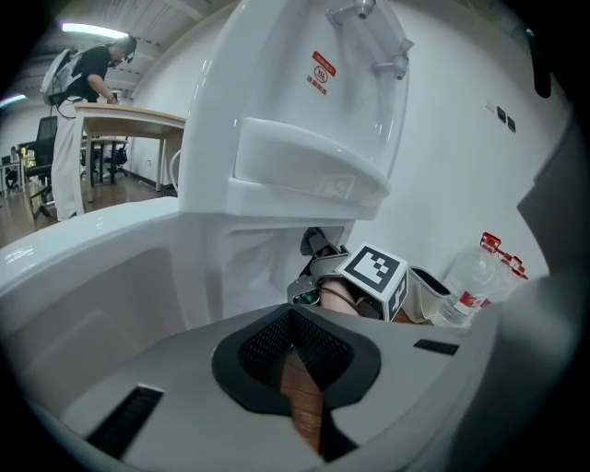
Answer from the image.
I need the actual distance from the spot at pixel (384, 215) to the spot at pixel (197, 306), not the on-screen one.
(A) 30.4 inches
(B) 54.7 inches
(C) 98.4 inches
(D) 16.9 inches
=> A
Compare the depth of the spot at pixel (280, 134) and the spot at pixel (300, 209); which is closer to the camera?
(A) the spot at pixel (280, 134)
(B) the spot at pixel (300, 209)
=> A
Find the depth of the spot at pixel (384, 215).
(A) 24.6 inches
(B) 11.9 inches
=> A
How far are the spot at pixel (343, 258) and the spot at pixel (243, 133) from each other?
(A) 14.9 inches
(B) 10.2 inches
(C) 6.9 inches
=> C
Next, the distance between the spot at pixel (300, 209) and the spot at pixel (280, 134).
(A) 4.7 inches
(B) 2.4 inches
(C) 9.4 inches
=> B
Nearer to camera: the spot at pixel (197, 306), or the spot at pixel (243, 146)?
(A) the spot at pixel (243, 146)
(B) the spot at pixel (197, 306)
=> A
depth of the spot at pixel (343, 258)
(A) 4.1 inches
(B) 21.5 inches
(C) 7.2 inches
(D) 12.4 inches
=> C
